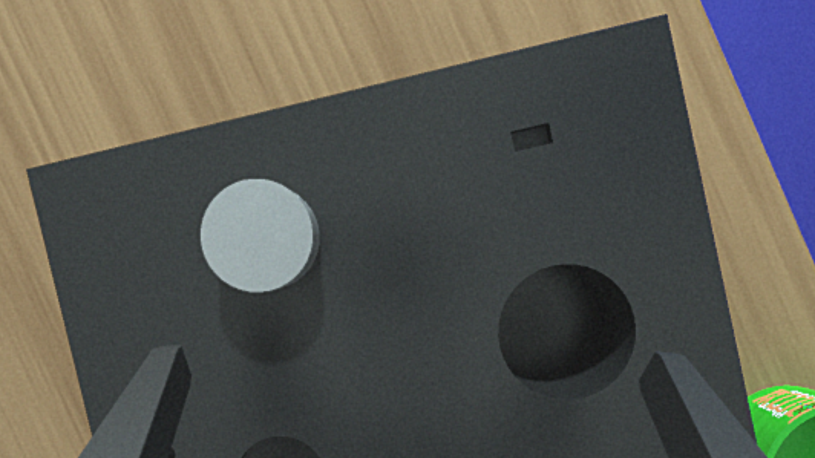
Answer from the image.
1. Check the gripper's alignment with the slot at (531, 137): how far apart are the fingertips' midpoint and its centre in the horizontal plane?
6.0 centimetres.
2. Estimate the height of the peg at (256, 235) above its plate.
1.2 centimetres.
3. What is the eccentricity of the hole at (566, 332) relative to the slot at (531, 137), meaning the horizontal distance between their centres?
5.1 centimetres.
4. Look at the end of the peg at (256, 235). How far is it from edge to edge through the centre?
2.7 centimetres.
